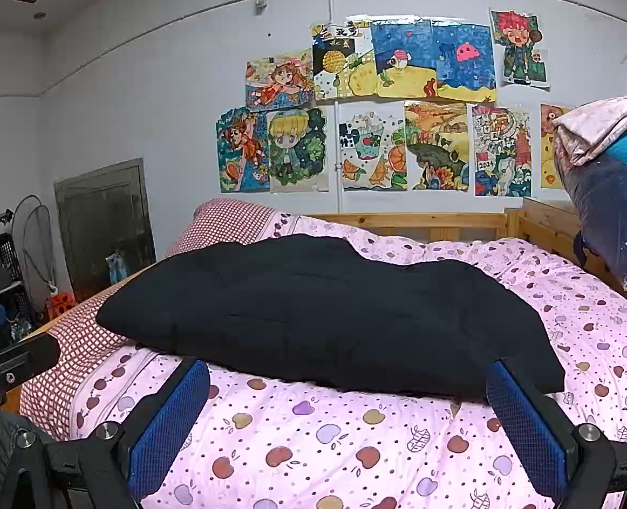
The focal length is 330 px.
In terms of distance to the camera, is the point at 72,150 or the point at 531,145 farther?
the point at 72,150

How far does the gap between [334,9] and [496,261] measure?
3.885 feet

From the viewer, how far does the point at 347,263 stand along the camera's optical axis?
45.0 cm

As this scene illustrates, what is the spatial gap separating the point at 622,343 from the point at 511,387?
379 mm

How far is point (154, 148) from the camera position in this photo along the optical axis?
1481mm

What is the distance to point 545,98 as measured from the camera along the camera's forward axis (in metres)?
1.008

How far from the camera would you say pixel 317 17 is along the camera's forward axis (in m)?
1.144

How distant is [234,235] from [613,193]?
81.8cm

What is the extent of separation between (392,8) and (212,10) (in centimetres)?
83.2

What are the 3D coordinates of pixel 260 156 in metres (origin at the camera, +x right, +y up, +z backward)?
(-0.230, 0.414, -1.367)

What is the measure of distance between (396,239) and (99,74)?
1924 mm

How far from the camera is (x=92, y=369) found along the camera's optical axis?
313mm

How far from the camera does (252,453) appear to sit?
0.739 ft

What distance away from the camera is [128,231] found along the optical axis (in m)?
1.651

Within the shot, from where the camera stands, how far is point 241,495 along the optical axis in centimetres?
19.4

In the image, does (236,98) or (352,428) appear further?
(236,98)

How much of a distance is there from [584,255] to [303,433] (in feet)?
2.336

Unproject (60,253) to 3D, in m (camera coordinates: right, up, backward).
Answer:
(-1.824, 0.021, -1.879)

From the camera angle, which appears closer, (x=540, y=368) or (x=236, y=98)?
(x=540, y=368)

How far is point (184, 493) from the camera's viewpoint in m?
0.197

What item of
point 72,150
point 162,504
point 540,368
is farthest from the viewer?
point 72,150

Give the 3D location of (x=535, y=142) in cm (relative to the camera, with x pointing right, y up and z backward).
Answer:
(88.3, 46.7, -107.6)

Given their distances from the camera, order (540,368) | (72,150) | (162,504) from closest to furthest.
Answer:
(162,504) < (540,368) < (72,150)
